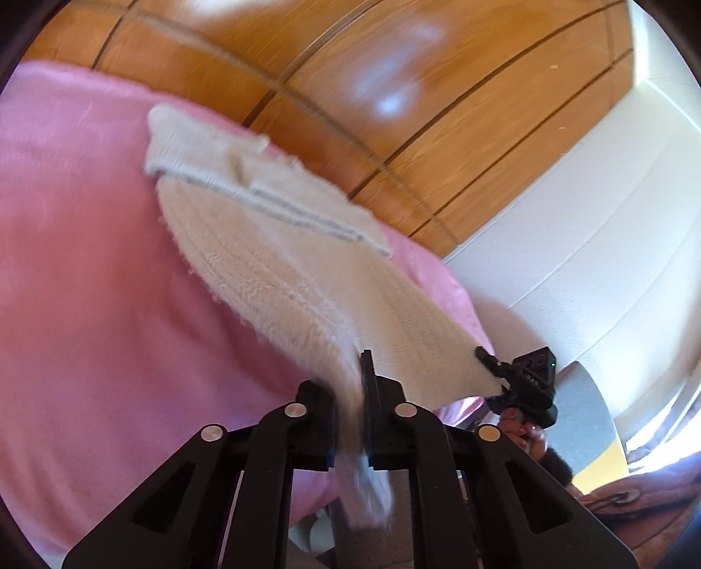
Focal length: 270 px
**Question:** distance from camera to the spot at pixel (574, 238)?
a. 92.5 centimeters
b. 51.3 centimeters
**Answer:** a

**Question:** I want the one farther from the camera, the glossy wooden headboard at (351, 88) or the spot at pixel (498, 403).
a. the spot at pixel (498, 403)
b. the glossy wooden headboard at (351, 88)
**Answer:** b

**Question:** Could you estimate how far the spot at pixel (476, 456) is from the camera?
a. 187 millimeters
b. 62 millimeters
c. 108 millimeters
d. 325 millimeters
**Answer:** b

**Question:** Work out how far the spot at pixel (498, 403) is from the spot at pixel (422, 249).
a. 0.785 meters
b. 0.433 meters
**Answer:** a

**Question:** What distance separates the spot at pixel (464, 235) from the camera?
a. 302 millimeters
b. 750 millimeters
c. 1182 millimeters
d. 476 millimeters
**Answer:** c

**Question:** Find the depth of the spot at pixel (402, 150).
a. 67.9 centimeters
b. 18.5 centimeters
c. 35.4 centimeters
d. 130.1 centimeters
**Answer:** a

